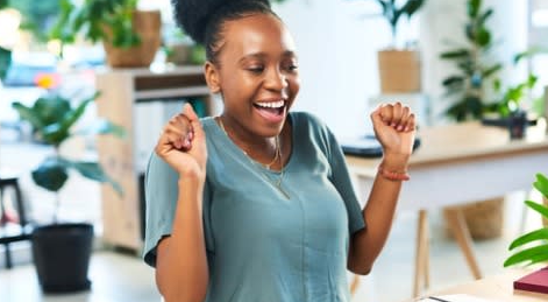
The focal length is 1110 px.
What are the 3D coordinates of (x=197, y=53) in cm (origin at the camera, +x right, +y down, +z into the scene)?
(-44, -57, 642)

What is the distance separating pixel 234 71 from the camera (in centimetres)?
221

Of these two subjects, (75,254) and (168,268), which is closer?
(168,268)

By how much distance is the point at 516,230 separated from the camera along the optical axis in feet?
21.7

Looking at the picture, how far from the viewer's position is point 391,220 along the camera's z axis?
8.03ft

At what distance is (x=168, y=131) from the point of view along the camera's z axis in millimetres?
1928

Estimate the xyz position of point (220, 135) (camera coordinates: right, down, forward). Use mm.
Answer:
(-109, -31, 2265)

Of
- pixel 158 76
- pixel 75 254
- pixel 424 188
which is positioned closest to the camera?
pixel 424 188

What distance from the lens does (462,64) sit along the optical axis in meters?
6.33

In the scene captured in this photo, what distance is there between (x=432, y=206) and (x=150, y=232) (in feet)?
6.98

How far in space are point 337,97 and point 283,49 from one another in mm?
5002

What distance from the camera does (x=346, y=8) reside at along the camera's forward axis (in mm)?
7147

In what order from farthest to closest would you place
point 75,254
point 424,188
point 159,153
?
point 75,254 > point 424,188 > point 159,153

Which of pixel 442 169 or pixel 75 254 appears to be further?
pixel 75 254

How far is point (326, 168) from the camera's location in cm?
238

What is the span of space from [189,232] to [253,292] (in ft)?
0.81

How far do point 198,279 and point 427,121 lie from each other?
475 cm

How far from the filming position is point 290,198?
2228 mm

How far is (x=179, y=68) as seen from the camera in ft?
20.9

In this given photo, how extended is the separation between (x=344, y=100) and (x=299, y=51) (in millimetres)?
511

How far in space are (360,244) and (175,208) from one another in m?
0.54

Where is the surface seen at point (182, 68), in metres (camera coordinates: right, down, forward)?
(-0.53, -0.47, 6.36)

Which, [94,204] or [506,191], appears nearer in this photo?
[506,191]
